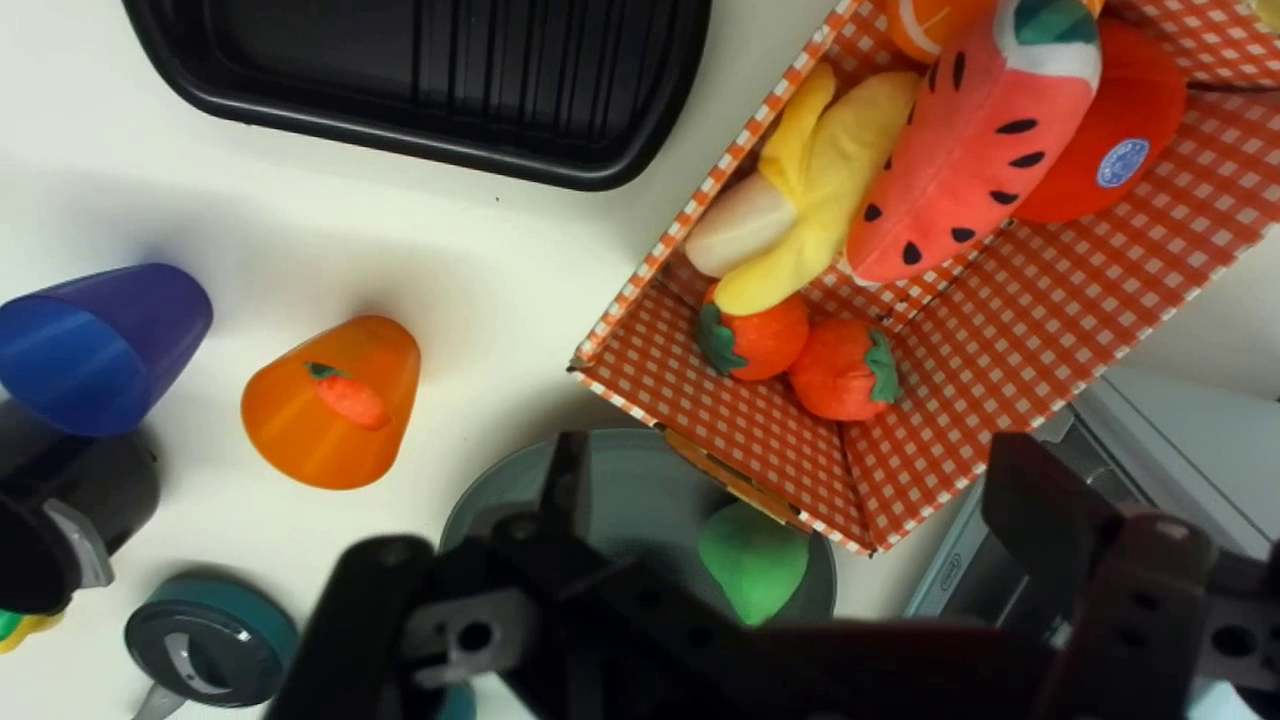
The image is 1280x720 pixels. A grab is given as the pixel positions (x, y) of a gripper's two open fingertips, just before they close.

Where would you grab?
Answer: [[287, 327], [427, 422]]

